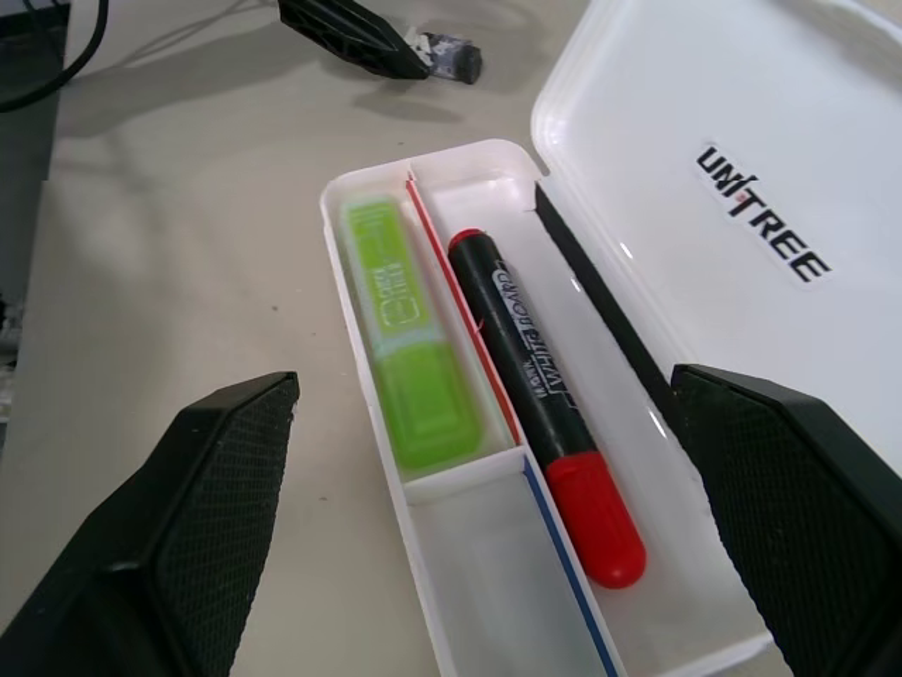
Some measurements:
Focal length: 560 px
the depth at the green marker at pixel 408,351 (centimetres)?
18.2 cm.

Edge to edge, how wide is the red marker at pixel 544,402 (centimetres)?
1.7 cm.

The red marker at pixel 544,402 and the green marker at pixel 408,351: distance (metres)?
0.047 m.

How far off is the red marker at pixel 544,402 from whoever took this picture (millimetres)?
167 mm.

